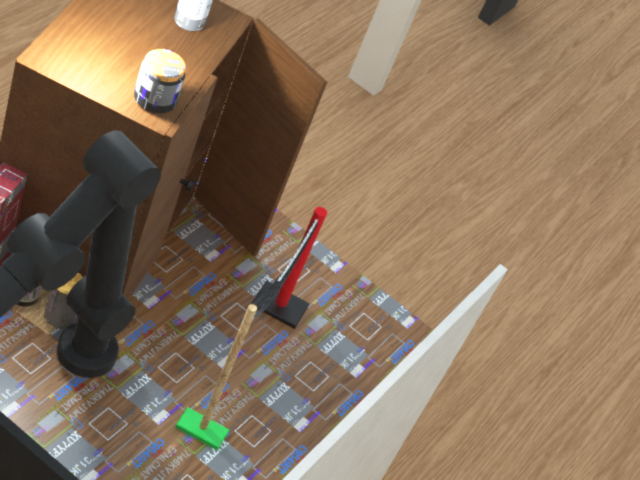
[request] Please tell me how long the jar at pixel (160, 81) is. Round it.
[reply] 0.1 m
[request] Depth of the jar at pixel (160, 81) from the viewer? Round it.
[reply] 2.6 m
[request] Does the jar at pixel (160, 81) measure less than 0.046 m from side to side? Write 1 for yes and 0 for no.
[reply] 0
